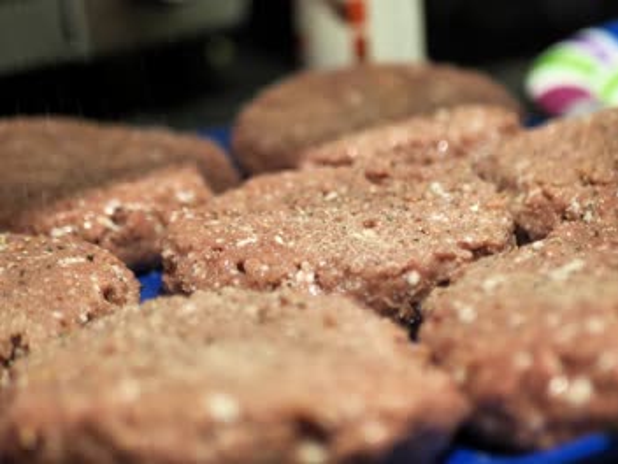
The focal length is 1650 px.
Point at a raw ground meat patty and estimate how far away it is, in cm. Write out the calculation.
Position in the image: (343, 232)
Opposite edges: (164, 250), (511, 222)
Apparent size = √((511 − 164)² + (250 − 222)²) = 348 px
Physical size ≈ 10.0 cm
Depth = focal length × physical size / apparent size = 1650 × 10.0 / 348 = 47.4 cm
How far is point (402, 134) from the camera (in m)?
0.547
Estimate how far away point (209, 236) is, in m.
0.475
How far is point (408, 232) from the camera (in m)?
0.469
